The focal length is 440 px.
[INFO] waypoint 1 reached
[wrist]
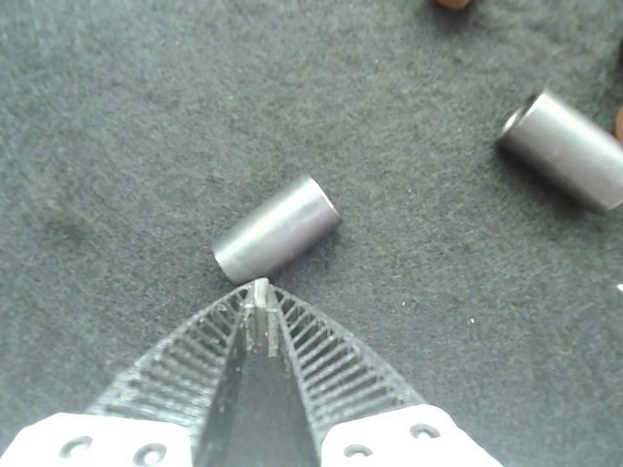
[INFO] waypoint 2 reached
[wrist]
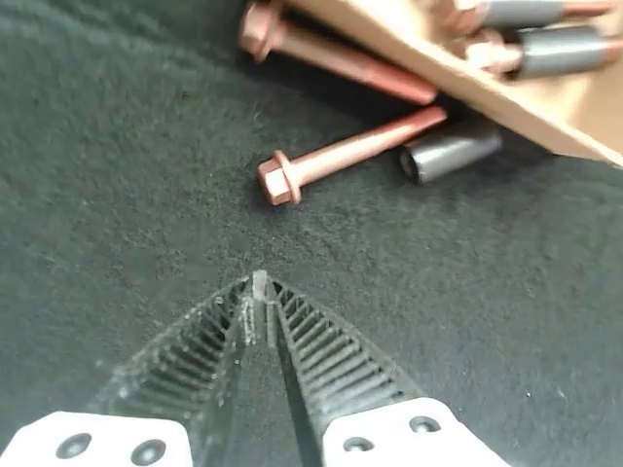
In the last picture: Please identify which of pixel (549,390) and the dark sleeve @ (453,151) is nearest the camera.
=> the dark sleeve @ (453,151)
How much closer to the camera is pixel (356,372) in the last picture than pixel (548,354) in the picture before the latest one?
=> 58 mm
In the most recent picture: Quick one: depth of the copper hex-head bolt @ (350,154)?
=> 163 mm
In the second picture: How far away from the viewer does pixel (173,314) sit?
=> 169 mm
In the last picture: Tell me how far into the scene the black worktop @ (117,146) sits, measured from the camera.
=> 152 mm
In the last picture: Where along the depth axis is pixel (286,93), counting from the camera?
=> 159 mm
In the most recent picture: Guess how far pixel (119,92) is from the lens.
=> 149 mm
